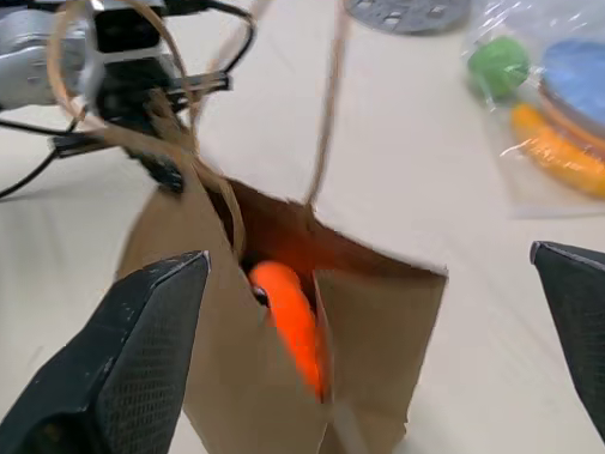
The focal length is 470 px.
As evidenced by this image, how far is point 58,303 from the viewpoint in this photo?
37.4cm

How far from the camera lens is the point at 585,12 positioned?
1.768 feet

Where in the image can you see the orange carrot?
(290,326)

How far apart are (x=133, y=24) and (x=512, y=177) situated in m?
0.395

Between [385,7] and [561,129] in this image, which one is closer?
[561,129]

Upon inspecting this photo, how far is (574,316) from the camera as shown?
0.085 m

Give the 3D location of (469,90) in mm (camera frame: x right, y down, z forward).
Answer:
(217, -178, 602)

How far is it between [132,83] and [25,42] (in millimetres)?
92

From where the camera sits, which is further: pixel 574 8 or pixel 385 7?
pixel 385 7

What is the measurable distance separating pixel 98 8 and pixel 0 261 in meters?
0.236

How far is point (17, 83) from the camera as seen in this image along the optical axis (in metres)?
0.336

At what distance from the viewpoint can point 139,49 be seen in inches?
11.51

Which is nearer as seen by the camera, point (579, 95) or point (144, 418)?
point (144, 418)

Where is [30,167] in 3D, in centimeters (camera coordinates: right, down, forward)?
(-25.5, -5.7, 45.6)

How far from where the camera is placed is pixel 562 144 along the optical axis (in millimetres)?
490

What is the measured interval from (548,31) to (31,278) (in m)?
0.610

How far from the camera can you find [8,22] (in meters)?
0.330

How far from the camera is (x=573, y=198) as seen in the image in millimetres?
481
